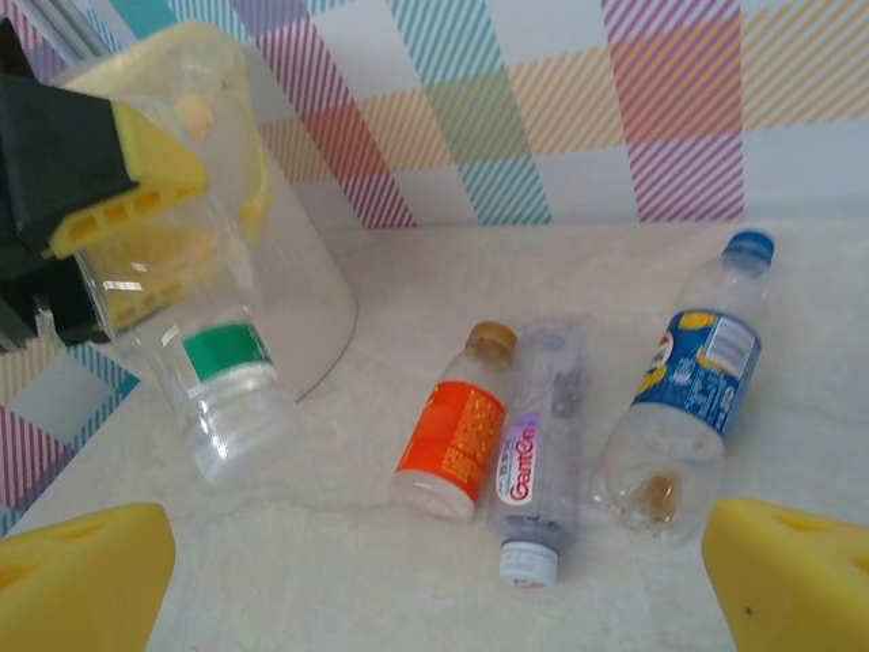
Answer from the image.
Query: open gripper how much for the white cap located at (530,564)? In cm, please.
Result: Close to 3.2 centimeters.
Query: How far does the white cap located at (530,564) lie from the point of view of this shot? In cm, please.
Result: 29.4 centimeters.
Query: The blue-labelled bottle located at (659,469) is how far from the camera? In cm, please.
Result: Roughly 31.1 centimeters.
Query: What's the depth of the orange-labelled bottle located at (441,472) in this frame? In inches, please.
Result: 13.2 inches or so.
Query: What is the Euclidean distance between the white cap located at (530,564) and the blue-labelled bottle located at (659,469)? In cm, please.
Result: The distance is about 9.4 centimeters.
